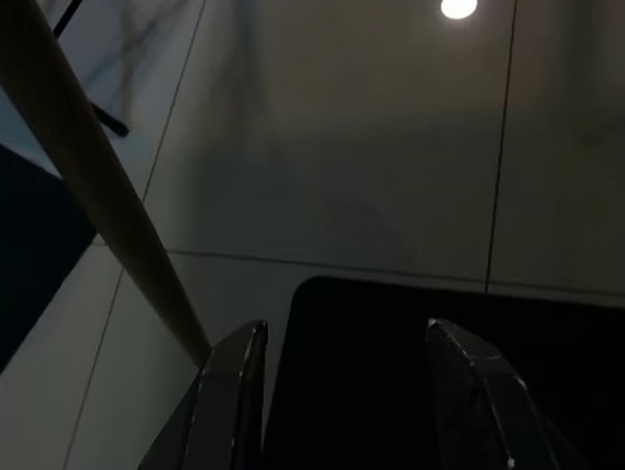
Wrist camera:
> What is the Euclidean distance between the spot at pixel 493,279 and the spot at pixel 401,32, in millimetres?
Around 428 millimetres.
> How do the spot at pixel 481,92 and the spot at pixel 86,149 compare, which is closer to the camera?
The spot at pixel 86,149 is closest.
> Could you estimate how far the spot at pixel 104,175 is from the camera, in millimetres?
472 millimetres or so.
> Need the farther of the spot at pixel 479,38 and the spot at pixel 493,279 from the camera.
The farther one is the spot at pixel 479,38.
